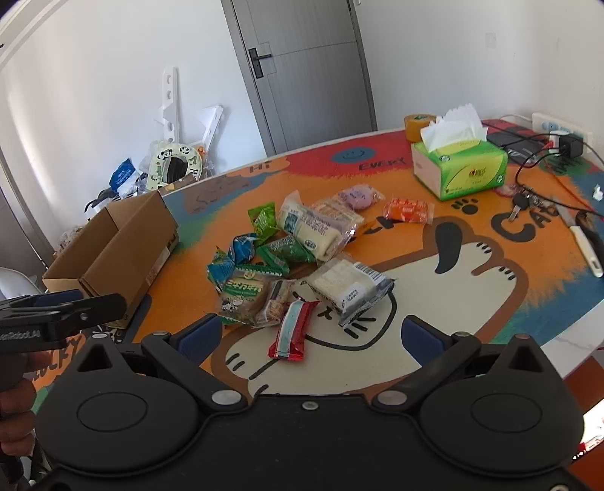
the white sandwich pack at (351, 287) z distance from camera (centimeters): 25.2
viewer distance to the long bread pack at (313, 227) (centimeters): 32.2
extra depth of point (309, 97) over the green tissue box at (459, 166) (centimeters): 147.6
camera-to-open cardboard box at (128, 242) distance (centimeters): 32.7
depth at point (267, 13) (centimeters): 139.2
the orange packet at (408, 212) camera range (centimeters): 34.5
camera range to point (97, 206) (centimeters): 177.0
